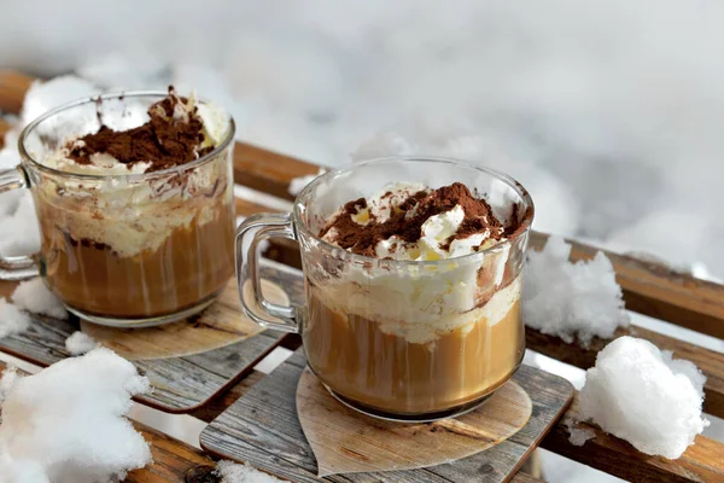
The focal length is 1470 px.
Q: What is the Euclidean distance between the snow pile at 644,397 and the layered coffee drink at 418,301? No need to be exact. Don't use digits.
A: Four inches.
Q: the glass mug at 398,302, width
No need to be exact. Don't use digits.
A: Four inches.
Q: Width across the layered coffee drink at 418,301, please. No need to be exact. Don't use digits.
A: Three inches.
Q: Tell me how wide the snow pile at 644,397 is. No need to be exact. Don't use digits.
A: Two inches.
